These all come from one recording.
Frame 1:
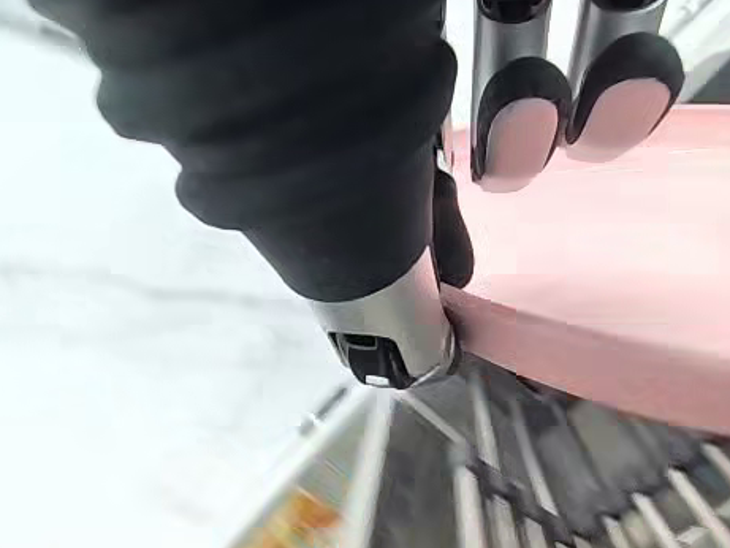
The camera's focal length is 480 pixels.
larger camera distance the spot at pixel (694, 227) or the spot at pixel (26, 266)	the spot at pixel (26, 266)
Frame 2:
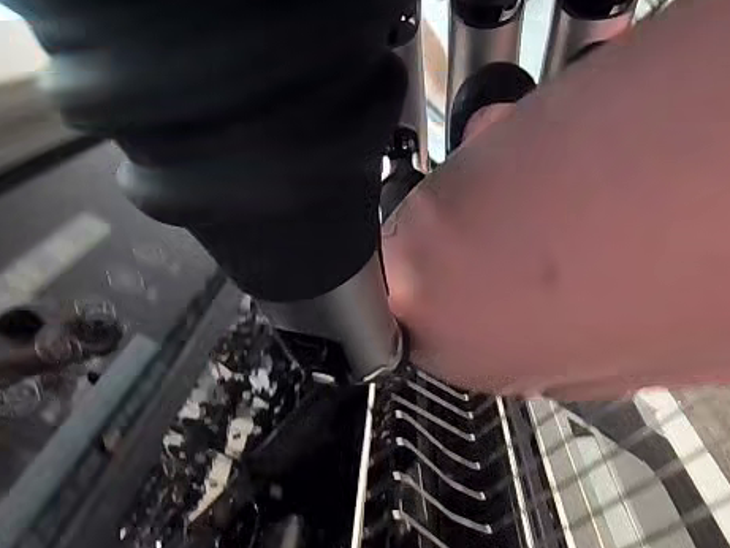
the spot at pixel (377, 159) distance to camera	68 millimetres
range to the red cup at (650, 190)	70 millimetres
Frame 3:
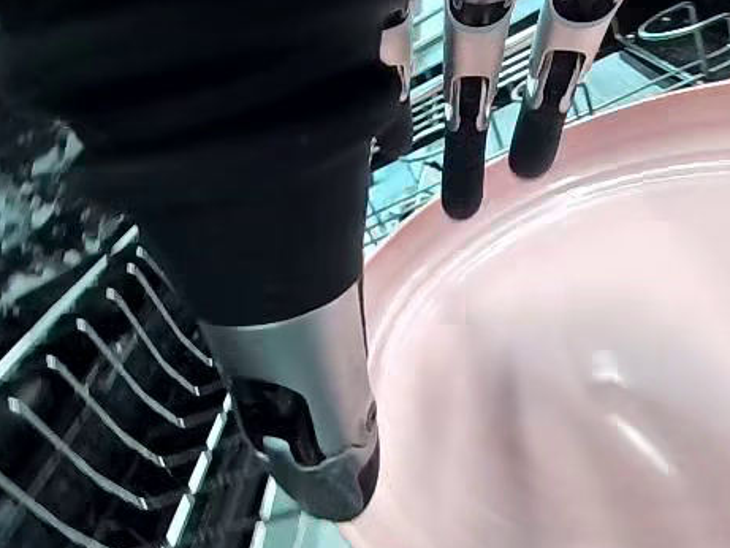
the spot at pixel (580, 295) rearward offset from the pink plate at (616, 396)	35 millimetres
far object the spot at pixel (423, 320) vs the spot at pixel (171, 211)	the spot at pixel (423, 320)
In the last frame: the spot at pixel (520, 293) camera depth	185 millimetres
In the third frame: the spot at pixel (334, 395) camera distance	69 millimetres
